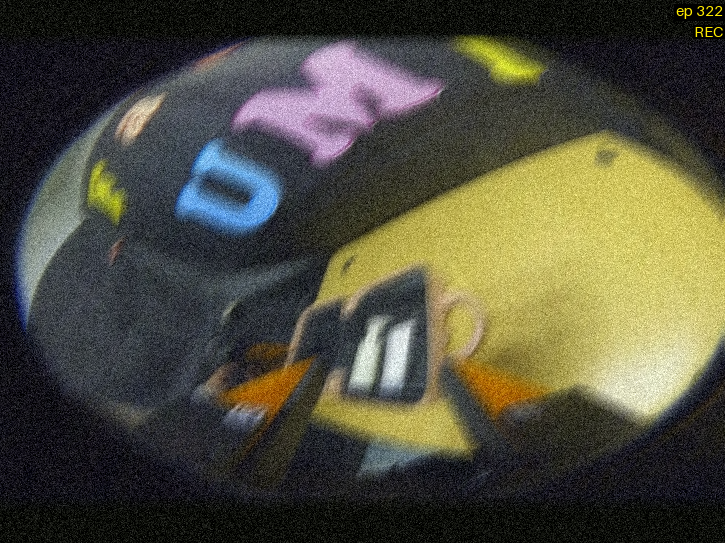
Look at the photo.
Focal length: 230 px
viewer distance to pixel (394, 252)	25 inches
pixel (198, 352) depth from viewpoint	28 inches
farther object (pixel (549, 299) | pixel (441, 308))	Pixel (441, 308)
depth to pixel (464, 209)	21 inches
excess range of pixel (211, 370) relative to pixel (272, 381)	25 inches
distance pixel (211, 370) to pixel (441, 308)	39 inches
